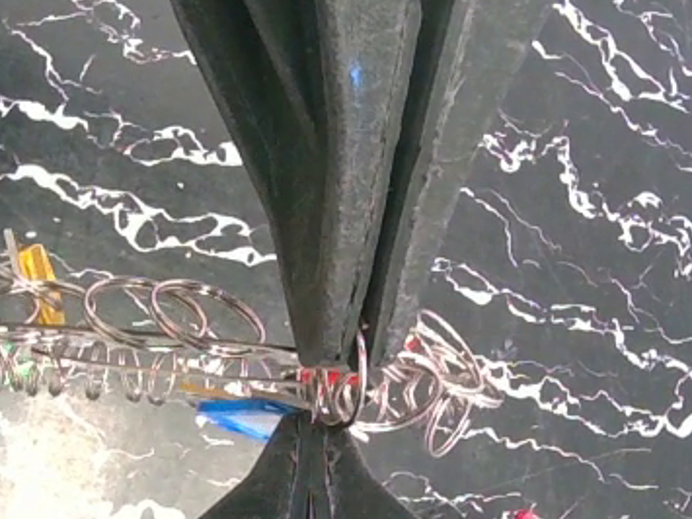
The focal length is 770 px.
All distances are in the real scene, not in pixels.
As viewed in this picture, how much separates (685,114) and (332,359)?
62.2 cm

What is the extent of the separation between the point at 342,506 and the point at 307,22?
2.62 inches

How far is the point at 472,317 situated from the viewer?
1.711 feet

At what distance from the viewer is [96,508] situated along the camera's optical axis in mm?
383

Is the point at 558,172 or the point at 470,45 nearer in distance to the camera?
the point at 470,45

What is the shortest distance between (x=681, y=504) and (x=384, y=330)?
0.575 metres

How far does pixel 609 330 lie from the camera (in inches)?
23.02

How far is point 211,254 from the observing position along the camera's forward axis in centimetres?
43.5

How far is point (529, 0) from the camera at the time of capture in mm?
105

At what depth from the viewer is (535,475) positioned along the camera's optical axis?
531 millimetres

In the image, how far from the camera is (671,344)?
618 mm

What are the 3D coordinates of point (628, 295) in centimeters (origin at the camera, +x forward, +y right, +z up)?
(59.9, 21.9, -2.9)

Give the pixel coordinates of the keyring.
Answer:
[353, 385]

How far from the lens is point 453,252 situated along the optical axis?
520mm

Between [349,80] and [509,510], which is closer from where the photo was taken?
[349,80]

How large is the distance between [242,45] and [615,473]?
52.4 centimetres

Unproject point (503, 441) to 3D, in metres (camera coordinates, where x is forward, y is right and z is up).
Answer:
(0.521, 0.109, -0.126)

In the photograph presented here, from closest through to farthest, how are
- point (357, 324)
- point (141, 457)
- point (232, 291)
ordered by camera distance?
point (357, 324), point (141, 457), point (232, 291)
